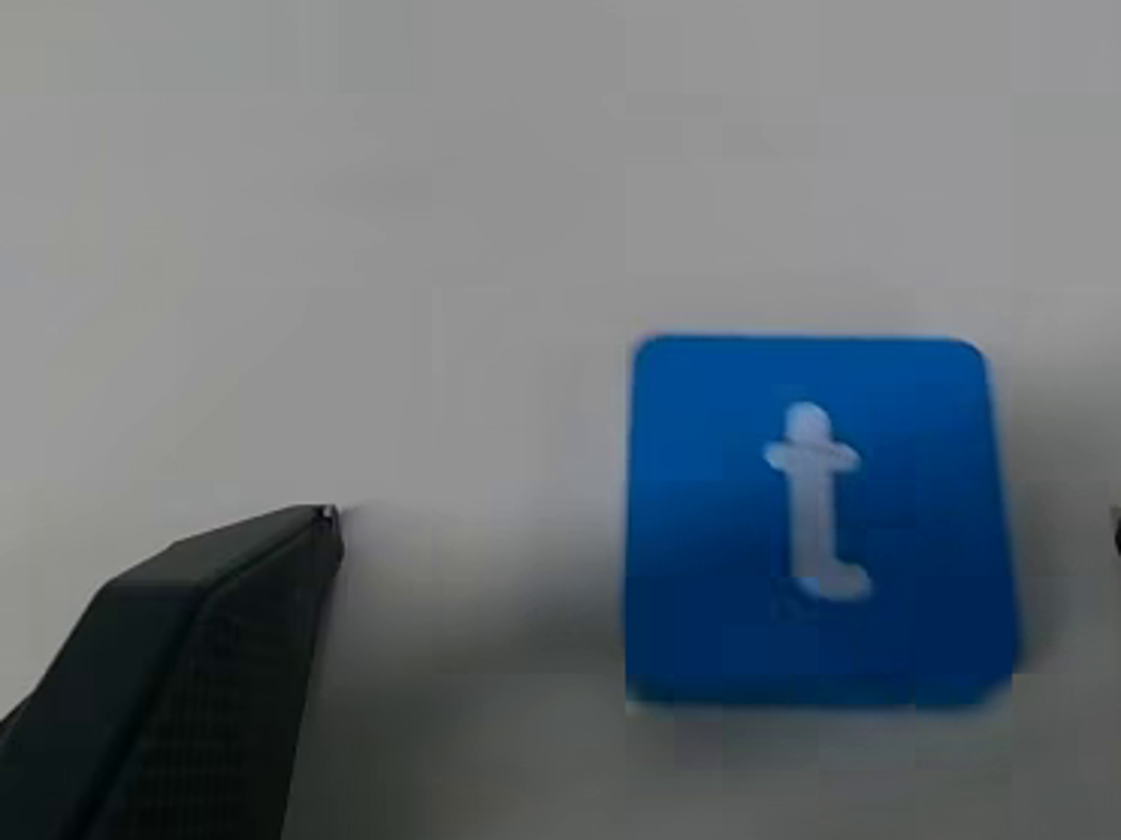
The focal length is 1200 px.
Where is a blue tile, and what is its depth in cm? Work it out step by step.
Pixel: (817, 524)
Edges: (629, 521), (1004, 521)
Size in pixels = 1004 - 629 = 375 px
Actual size ~ 3.3 cm
Depth = focal length * actual size / size in pixels = 1200 * 3.3 / 375 = 10.6 cm
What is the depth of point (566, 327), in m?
0.123
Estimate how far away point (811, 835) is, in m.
0.099
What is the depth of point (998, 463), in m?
0.107
